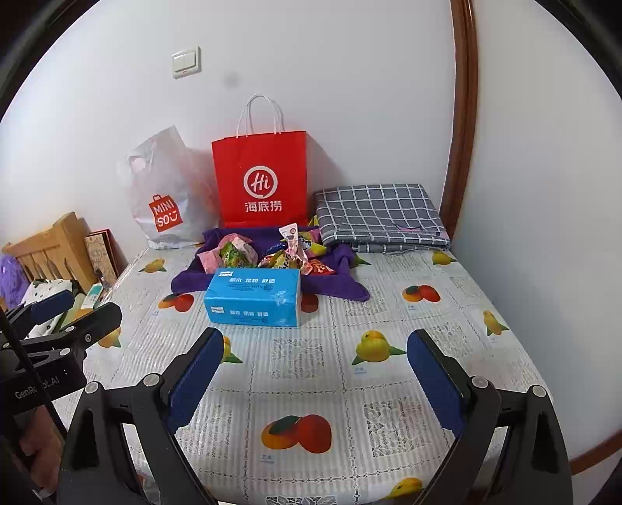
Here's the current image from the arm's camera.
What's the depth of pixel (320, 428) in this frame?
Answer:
~9.3 inches.
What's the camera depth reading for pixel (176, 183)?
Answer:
~19.0 inches.
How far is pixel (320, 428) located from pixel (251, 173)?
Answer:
~20.8 inches.
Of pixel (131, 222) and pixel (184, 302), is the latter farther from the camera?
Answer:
No.
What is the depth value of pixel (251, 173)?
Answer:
~20.8 inches.
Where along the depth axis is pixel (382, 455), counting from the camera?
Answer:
~7.9 inches.
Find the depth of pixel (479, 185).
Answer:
~21.8 inches.
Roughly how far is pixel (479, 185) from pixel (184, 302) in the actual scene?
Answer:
~31.8 inches.
